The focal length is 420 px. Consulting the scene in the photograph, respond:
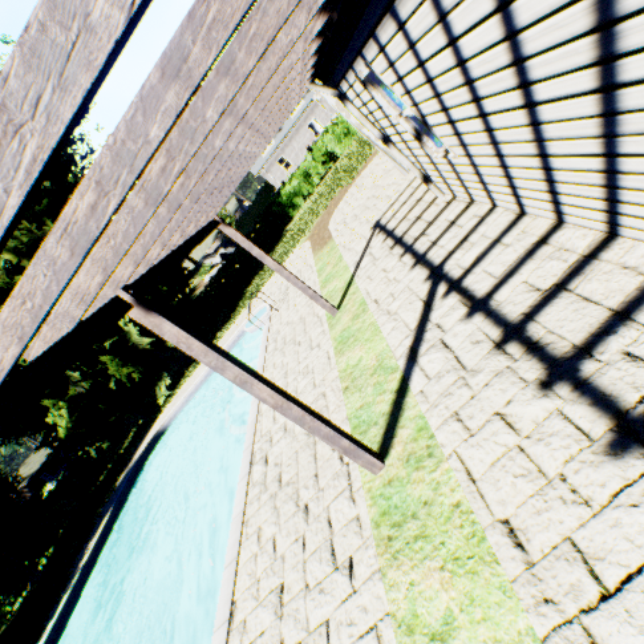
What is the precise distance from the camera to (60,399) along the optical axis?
2185 cm

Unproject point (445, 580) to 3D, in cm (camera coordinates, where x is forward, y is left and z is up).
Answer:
(300, -89, -187)

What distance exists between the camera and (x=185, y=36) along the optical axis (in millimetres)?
1655

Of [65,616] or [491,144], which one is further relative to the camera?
[65,616]

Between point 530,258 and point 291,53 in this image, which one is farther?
point 530,258

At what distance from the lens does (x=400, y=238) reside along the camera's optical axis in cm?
850

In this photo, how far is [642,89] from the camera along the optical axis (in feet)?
6.78

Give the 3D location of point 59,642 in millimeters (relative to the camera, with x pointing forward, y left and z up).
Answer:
(12214, 7558, -9238)

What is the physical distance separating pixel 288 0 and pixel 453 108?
233 centimetres

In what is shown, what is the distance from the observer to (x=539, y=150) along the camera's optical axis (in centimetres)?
346

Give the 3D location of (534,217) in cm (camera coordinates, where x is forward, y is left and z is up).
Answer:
(499, -251, 123)

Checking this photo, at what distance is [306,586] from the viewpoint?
4.22 m

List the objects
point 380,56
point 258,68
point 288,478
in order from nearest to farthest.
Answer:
point 258,68 < point 380,56 < point 288,478

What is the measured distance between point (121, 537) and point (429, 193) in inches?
636

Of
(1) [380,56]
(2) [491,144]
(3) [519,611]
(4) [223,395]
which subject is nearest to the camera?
(3) [519,611]

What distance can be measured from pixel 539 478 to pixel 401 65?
3.88 meters

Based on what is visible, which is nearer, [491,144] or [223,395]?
[491,144]

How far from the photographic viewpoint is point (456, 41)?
3.02 m

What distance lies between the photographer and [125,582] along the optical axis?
1474 cm

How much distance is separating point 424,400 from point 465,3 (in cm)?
339

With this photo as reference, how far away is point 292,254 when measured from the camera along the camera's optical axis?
768 inches

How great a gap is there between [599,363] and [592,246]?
1.37 meters

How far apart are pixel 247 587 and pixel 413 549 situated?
271 cm
